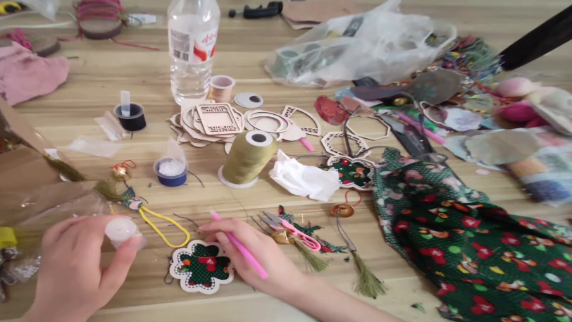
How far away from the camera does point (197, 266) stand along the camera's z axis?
9.10 inches

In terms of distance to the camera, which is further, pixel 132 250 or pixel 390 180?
pixel 390 180

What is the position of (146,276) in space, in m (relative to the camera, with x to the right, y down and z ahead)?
(-0.156, 0.182, 0.202)

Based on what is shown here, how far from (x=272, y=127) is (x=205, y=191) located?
0.646 feet

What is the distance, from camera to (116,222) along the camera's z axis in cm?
13.6

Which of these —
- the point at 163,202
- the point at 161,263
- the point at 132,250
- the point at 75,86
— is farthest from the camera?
the point at 75,86

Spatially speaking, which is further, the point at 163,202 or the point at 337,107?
the point at 337,107

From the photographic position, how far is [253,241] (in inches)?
8.57

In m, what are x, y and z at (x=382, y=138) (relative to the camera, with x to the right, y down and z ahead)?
(0.159, -0.046, 0.513)

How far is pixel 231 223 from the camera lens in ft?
0.729

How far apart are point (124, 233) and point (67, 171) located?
13.7 centimetres

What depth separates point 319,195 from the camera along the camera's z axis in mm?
361

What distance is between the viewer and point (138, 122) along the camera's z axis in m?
0.335

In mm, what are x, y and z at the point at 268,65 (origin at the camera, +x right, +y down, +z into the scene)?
(-48, -273, 557)

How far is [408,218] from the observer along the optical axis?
1.262 ft

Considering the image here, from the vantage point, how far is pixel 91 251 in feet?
0.410

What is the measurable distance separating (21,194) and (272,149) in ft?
0.917

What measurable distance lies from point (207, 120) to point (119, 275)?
0.302 meters

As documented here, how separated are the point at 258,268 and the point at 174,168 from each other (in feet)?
0.618

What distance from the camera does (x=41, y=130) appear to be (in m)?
0.267

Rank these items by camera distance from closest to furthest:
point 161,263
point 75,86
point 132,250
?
point 132,250 → point 161,263 → point 75,86

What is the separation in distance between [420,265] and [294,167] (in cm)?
22.9

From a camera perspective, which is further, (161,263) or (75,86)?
(75,86)
